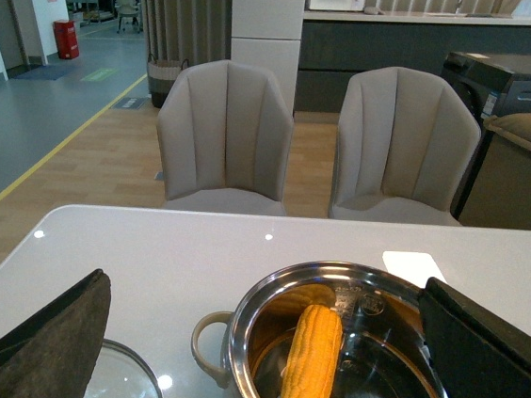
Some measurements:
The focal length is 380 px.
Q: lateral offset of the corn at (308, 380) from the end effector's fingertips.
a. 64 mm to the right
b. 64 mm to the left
a
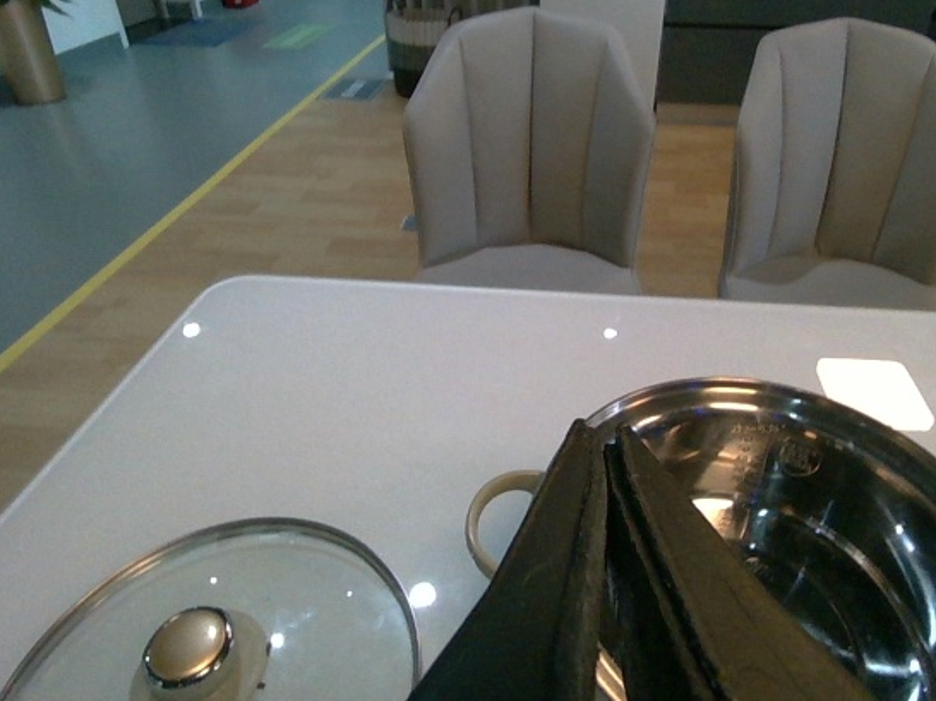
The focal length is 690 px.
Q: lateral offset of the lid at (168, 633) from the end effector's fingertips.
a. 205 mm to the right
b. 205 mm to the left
b
